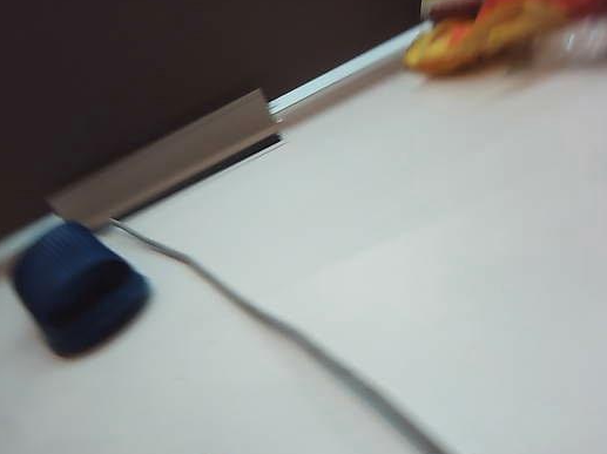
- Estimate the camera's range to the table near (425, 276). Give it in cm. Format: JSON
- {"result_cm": 34.4}
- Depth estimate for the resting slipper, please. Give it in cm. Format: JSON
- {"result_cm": 51.7}
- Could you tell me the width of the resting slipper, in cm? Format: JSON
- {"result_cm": 9.9}
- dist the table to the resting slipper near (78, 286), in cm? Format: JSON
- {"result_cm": 33.3}
